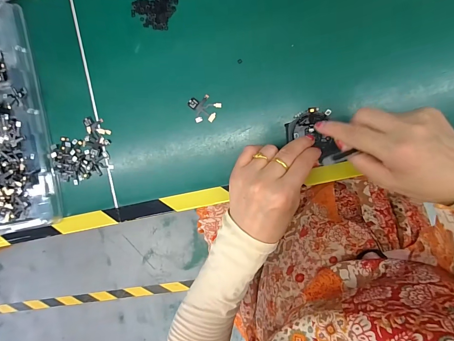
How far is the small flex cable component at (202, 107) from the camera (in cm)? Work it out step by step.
Edge pixels: (187, 105), (222, 105)
Actual span ~ 4.0 cm
Span in pixels = 222 - 187 = 35 px
Focal length ~ 270 px
Distance = focal length * actual span / span in pixels = 270 * 4.0 / 35 = 30.9 cm
